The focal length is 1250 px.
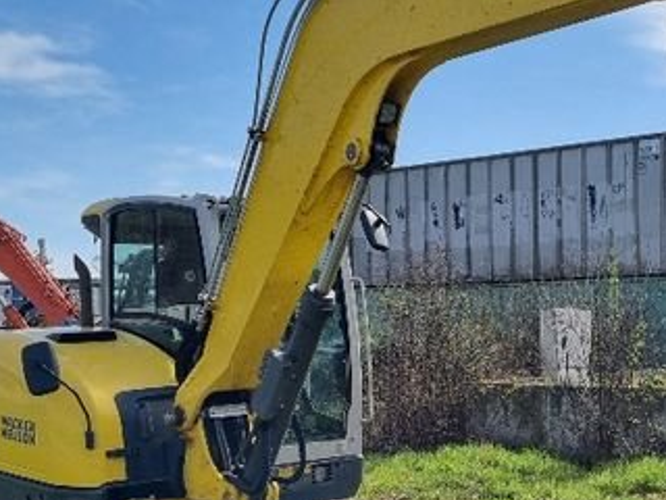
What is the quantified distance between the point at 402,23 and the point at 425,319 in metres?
9.48

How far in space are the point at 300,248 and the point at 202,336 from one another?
908 mm

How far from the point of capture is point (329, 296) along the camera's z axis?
626 cm

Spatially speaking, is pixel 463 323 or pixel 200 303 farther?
pixel 463 323

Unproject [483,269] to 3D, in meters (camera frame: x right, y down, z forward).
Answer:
(3.37, 0.43, 27.84)

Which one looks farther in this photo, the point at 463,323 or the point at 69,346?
the point at 463,323

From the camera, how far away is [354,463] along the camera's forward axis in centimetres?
749

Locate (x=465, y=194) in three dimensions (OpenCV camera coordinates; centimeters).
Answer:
(299, -125, 2827)

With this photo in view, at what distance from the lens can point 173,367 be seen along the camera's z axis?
7.08 metres

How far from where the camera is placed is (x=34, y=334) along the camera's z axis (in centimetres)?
749

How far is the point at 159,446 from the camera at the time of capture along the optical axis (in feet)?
22.5

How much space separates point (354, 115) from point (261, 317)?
3.88 feet

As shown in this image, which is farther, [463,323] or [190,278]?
[463,323]

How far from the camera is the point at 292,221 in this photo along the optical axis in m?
6.21

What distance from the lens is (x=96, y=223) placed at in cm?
785

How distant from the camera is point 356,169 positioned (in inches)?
237

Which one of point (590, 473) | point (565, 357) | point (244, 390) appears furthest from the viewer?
point (565, 357)

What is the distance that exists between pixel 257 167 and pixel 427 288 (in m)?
9.07

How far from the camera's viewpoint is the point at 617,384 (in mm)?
13141

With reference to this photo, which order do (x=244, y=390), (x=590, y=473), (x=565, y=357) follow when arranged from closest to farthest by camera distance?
(x=244, y=390)
(x=590, y=473)
(x=565, y=357)

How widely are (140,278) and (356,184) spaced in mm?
1984

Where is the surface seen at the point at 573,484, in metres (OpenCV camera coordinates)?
(2.21, 2.16, 11.24)

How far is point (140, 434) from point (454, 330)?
837 centimetres
